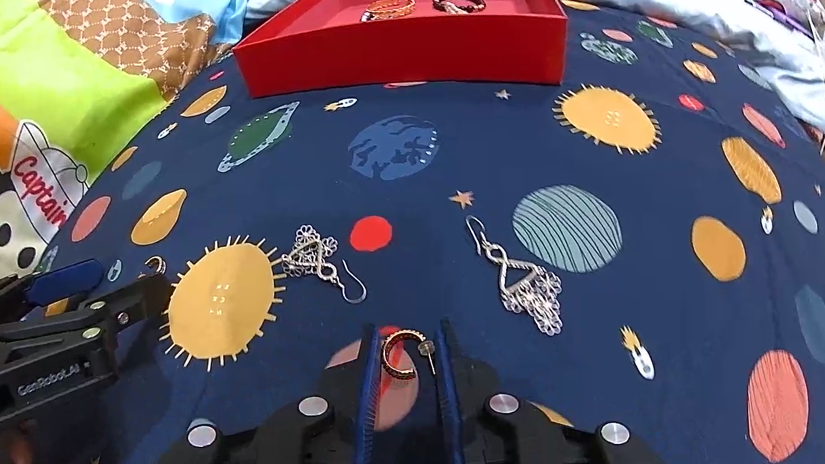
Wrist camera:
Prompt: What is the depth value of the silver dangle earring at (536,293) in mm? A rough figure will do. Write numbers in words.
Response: one hundred thirty-two millimetres

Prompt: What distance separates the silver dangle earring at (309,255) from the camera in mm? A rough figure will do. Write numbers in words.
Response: one hundred sixty millimetres

